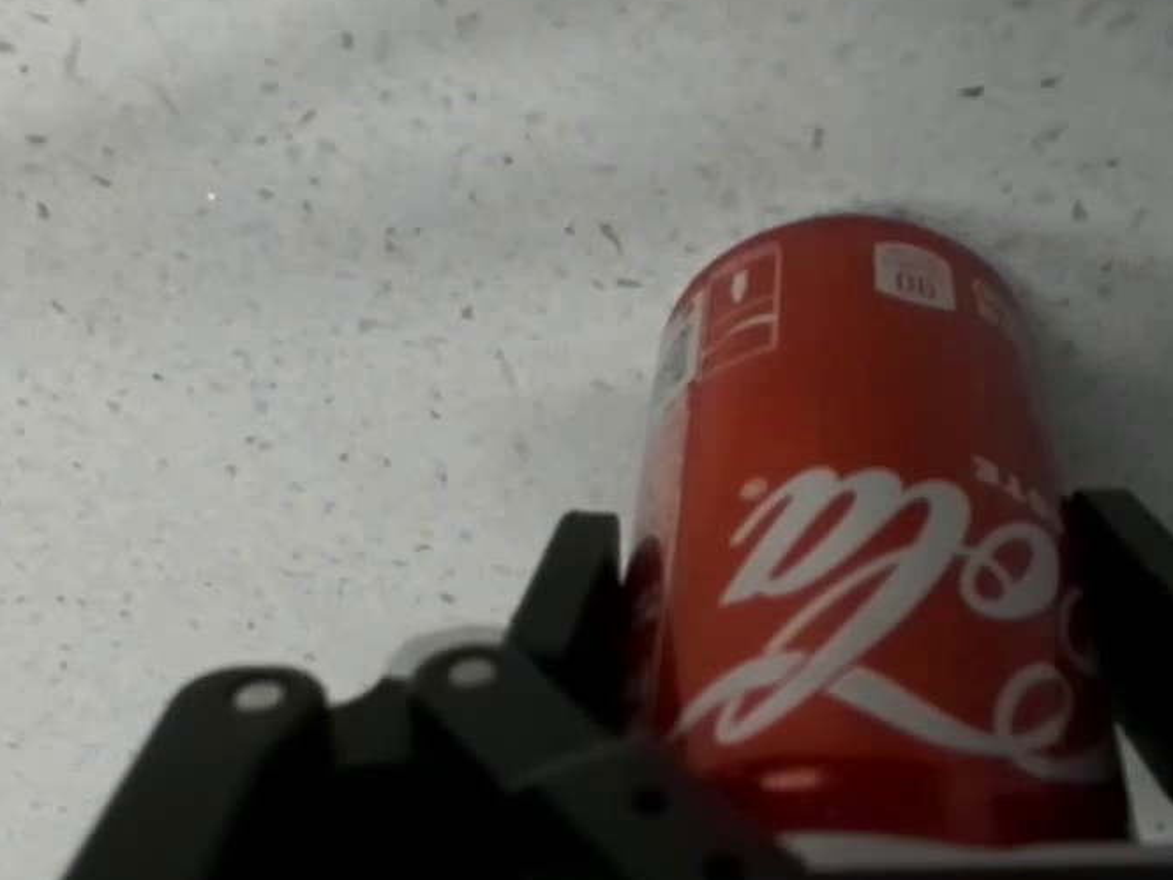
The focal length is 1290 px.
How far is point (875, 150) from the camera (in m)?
0.182
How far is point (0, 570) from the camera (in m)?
0.283
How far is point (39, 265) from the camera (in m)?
0.226
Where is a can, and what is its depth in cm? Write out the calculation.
Position in the image: (863, 482)
Endpoints: (638, 599), (1060, 509)
Size in pixels = sqrt((1060 - 638)**2 + (599 - 509)**2) = 431 px
True size ~ 5.1 cm
Depth = focal length * true size / size in pixels = 1290 * 5.1 / 431 = 15.3 cm
